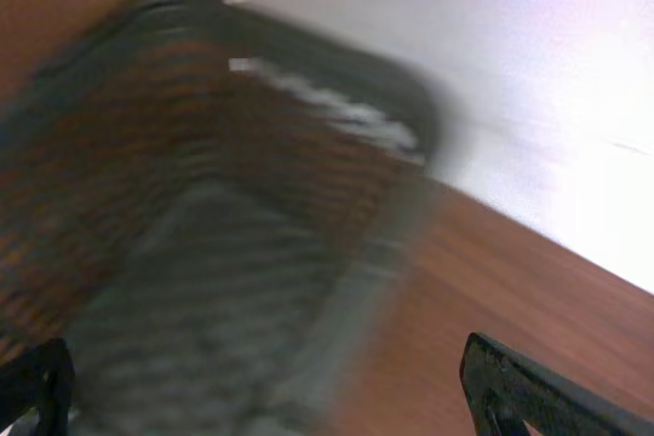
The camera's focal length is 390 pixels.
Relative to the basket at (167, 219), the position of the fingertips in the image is lower.
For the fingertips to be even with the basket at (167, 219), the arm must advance 39.6 centimeters.
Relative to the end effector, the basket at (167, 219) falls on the left.
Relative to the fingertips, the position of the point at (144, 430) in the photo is lower.
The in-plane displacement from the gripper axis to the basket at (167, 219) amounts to 13.6 centimeters left and 15.7 centimeters down.
